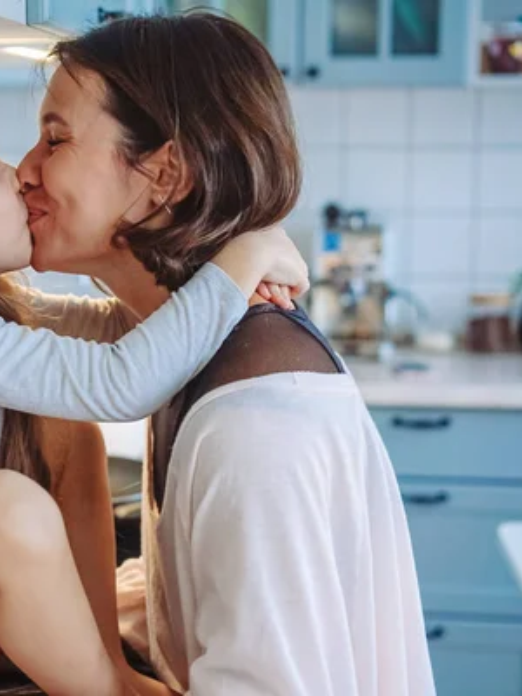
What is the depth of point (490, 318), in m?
3.373
